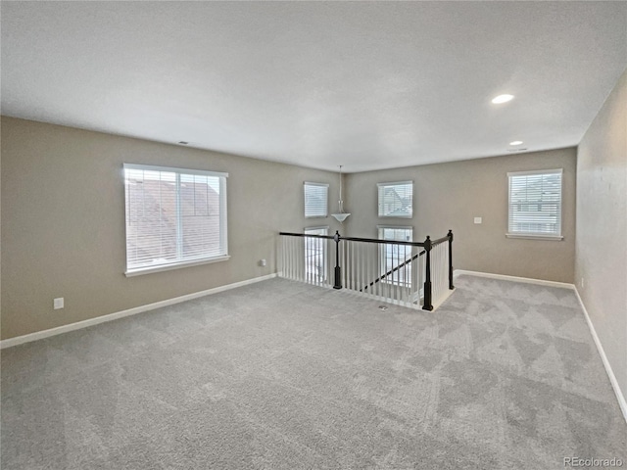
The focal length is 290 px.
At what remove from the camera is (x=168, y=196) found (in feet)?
14.5

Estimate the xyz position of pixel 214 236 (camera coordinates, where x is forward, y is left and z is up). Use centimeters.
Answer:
(510, 176, -3)

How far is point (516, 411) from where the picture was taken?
2.02 metres

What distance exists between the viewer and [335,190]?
26.0 feet

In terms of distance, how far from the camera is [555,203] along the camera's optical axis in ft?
16.8

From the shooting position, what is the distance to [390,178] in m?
7.26

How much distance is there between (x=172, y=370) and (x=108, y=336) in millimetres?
1339

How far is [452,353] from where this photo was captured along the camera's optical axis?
282 cm

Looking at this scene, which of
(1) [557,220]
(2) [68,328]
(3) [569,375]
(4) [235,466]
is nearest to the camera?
(4) [235,466]

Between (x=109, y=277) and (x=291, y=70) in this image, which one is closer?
(x=291, y=70)

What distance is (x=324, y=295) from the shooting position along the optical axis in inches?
188

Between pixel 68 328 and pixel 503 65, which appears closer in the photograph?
pixel 503 65

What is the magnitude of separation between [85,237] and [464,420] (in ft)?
14.5

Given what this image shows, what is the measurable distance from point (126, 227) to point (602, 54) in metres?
5.11

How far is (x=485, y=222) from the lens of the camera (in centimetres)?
585

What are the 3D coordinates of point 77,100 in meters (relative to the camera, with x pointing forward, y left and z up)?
(2.69, 2.20, 1.26)

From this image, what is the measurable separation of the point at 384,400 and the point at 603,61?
293 centimetres

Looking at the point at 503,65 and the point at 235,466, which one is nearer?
the point at 235,466

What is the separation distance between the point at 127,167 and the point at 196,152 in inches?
44.0

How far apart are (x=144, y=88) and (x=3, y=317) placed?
292cm

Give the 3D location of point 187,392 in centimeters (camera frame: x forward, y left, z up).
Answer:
(229, 100, -125)

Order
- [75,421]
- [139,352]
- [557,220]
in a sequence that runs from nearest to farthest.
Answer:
[75,421]
[139,352]
[557,220]

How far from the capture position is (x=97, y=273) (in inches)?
148
